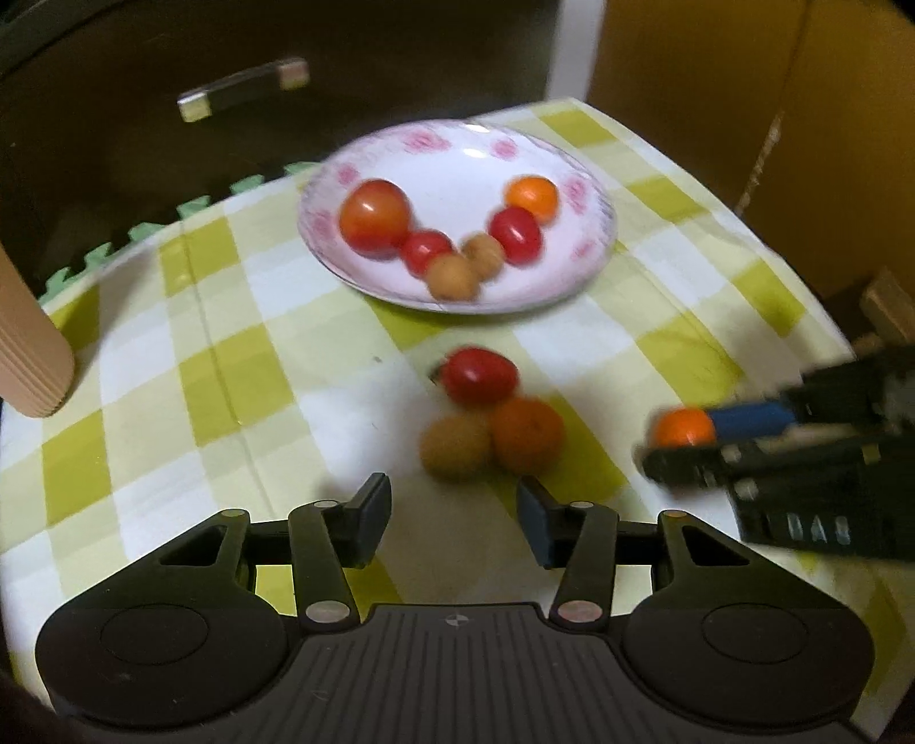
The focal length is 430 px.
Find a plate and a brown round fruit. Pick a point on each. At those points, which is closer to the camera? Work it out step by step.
Plate: pixel (452, 169), depth ≈ 27.4 cm
Brown round fruit: pixel (452, 280), depth ≈ 19.7 cm
Comparison: 19.7 < 27.4
Answer: brown round fruit
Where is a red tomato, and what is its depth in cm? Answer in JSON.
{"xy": [376, 213], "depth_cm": 20.4}
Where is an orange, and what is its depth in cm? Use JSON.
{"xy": [529, 432], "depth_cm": 16.9}
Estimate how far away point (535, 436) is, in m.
0.17
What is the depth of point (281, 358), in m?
0.20
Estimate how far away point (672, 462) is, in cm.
15.6
